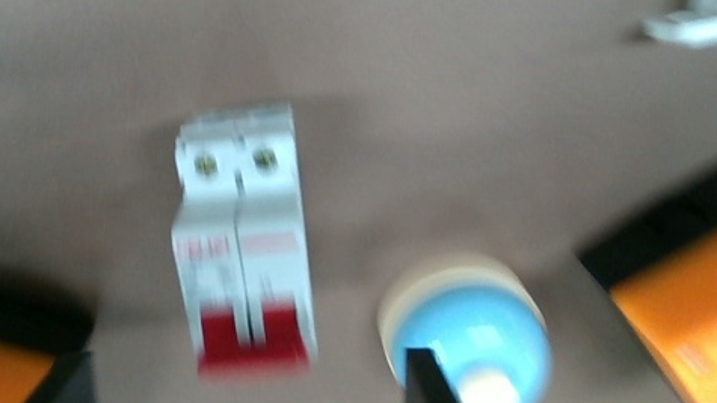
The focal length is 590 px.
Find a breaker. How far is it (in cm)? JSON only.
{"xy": [243, 242], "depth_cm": 16.0}
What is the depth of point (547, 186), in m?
0.224
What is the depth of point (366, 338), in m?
0.249
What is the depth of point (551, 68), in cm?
20.8
